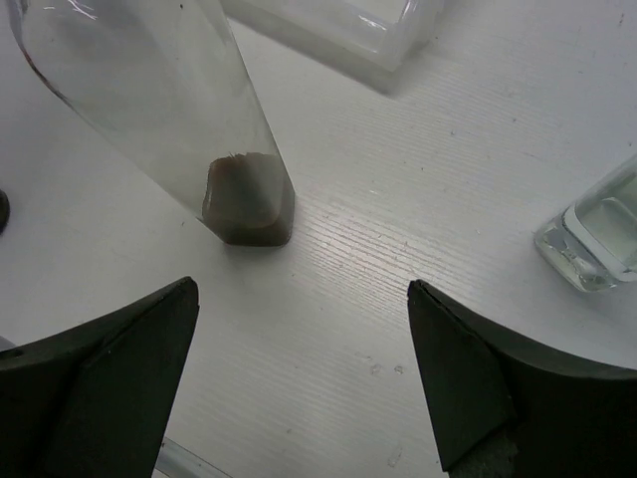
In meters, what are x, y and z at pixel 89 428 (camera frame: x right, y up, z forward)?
(-0.047, -0.038, 0.079)

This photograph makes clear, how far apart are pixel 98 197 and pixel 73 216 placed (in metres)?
0.024

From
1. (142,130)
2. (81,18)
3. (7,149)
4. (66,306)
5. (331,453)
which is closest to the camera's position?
(81,18)

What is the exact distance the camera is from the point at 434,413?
4.59 inches

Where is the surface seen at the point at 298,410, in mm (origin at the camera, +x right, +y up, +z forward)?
(-13, -107, 251)

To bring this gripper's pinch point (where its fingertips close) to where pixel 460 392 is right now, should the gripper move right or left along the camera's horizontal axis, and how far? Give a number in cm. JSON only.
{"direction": "right", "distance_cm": 4.2}

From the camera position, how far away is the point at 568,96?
0.972 ft

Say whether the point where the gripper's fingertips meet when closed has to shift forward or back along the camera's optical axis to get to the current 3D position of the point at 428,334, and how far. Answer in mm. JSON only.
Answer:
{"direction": "back", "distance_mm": 26}

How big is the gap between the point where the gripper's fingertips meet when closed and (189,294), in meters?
0.041

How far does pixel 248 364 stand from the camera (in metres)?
0.262

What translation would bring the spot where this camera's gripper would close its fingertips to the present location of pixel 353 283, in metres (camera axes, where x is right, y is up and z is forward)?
(0.031, -0.010, 0.122)

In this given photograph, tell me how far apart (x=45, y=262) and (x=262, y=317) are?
180 mm

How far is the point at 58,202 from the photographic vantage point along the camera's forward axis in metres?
0.314

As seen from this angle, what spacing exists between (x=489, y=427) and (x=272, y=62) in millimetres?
328

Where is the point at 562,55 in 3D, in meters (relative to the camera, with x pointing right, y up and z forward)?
(0.194, 0.151, 0.307)

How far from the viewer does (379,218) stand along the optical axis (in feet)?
0.929

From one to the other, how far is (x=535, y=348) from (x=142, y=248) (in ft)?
0.913

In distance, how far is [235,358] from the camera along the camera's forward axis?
26.4 centimetres

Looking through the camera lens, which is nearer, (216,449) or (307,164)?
(216,449)

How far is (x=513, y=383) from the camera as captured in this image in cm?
7.1

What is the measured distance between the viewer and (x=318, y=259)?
27.9cm

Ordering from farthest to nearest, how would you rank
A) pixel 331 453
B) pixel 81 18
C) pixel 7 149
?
pixel 7 149 > pixel 331 453 > pixel 81 18

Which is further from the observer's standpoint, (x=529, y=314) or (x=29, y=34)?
(x=529, y=314)

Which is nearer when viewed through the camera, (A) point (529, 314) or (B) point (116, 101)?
(B) point (116, 101)

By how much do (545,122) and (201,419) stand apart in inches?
12.84

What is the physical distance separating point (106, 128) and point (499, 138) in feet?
0.866

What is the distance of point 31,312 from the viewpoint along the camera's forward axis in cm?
28.9
